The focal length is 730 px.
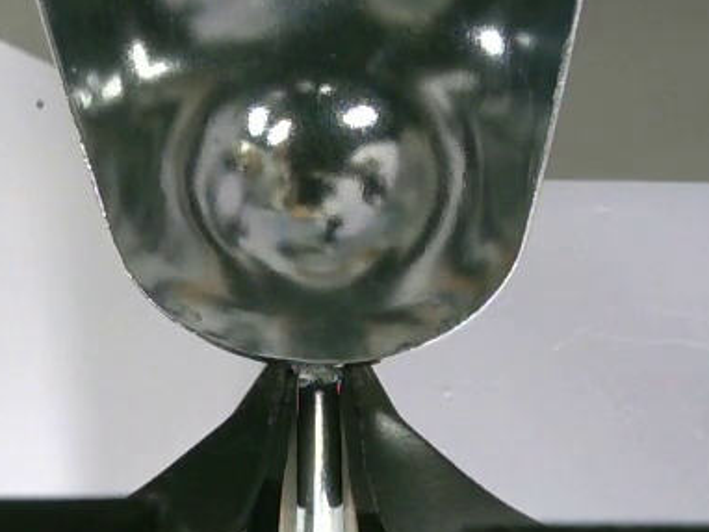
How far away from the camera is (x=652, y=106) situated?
0.425 m

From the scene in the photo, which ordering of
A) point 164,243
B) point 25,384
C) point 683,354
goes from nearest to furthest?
point 164,243
point 683,354
point 25,384

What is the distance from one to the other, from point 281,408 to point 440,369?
2.024 feet

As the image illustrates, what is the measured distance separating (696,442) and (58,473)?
55.8 centimetres

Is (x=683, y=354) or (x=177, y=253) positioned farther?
(x=683, y=354)

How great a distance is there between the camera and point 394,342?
11.5 centimetres

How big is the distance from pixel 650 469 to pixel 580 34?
0.367 meters

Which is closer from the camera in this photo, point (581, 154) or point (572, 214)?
point (581, 154)

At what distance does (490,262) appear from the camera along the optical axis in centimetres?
11.5

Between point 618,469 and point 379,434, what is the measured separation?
55.2 cm

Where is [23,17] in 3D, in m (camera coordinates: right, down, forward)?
(-0.244, -0.183, 0.521)

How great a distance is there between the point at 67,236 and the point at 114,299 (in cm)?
7.9

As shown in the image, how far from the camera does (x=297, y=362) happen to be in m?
0.112

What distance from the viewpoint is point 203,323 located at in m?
0.112

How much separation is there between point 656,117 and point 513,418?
1.030 ft

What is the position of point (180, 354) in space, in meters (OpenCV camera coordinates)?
(-0.185, 0.095, 0.763)

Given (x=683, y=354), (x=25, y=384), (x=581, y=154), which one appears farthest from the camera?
(x=25, y=384)

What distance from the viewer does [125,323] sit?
70.9cm

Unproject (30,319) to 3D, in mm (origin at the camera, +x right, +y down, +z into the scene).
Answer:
(-293, 49, 637)

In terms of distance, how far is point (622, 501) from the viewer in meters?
0.583

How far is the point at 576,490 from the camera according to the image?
60.7 cm

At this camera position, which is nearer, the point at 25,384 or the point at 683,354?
the point at 683,354

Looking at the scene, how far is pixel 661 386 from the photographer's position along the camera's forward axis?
1.921 feet
